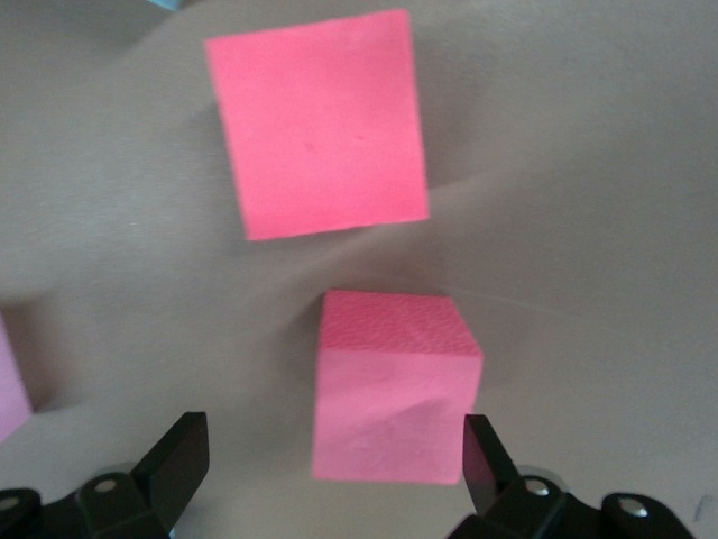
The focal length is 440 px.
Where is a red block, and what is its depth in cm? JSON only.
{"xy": [393, 387], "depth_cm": 16.1}
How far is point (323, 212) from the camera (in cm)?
13.9
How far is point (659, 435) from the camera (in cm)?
24.1
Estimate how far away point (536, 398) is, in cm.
23.3
